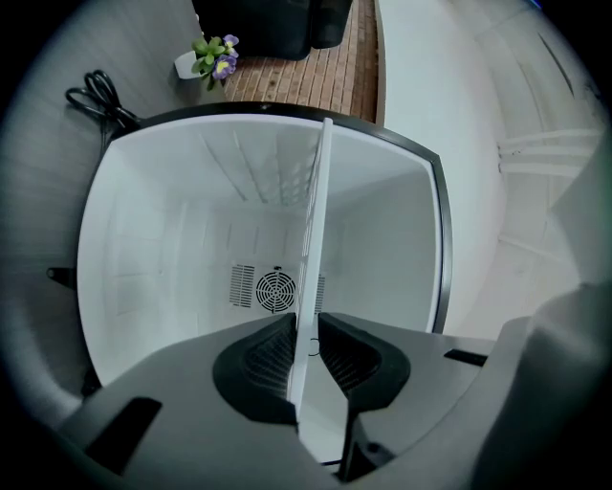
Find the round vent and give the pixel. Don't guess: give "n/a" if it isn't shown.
[275, 289]

